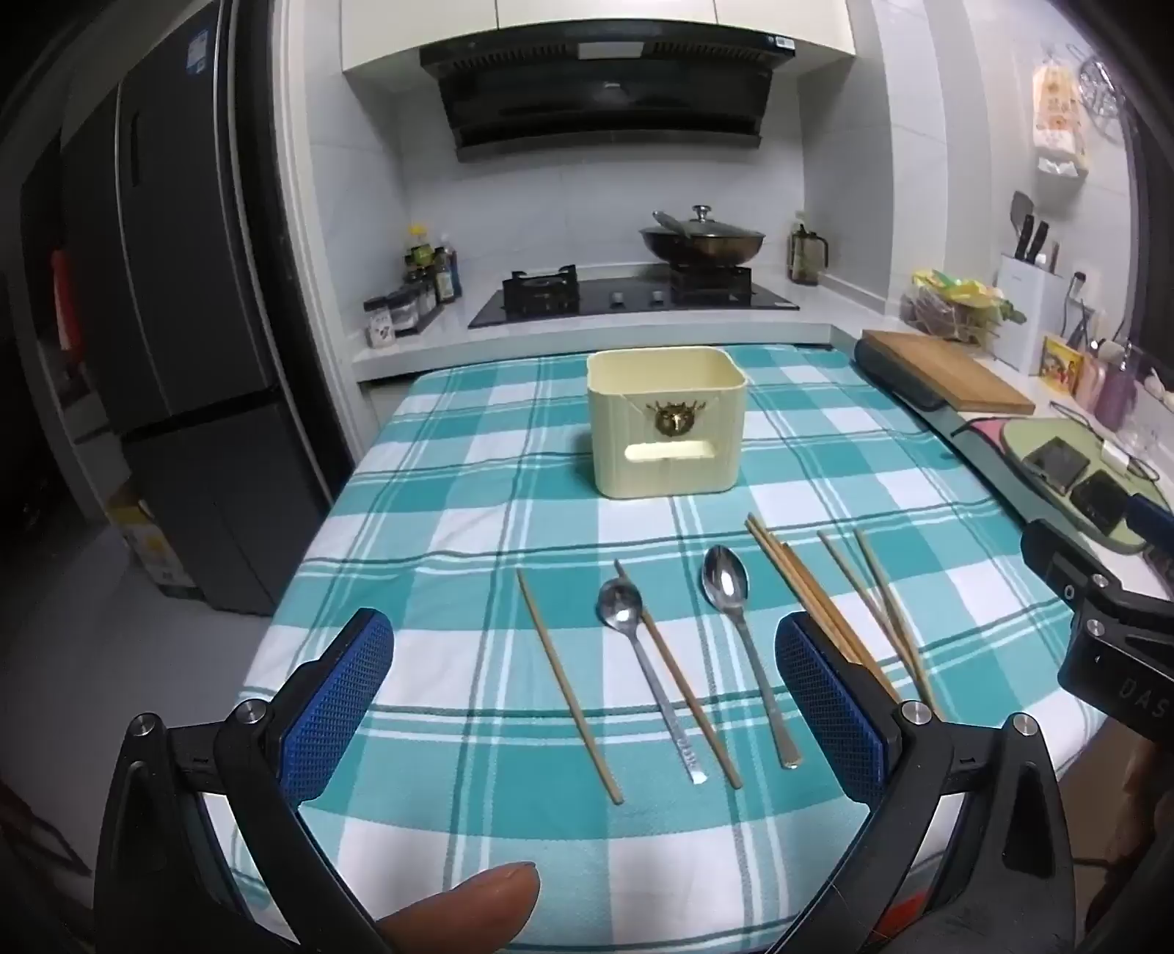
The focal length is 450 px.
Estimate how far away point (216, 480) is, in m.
0.95
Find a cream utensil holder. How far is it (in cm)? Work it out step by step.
Location: (666, 409)
Opposite edges: (590, 426), (744, 415)
Span in the image = sqrt((744 - 590)^2 + (426 - 415)^2) = 154 px
Real span: about 15.7 cm
Distance = focal length * real span / span in the image = 450 * 15.7 / 154 = 45.9 cm
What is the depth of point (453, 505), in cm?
50.6
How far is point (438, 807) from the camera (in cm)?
23.2
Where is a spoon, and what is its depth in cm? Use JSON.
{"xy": [723, 574], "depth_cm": 36.3}
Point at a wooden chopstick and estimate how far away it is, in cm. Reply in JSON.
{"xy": [569, 693], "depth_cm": 30.5}
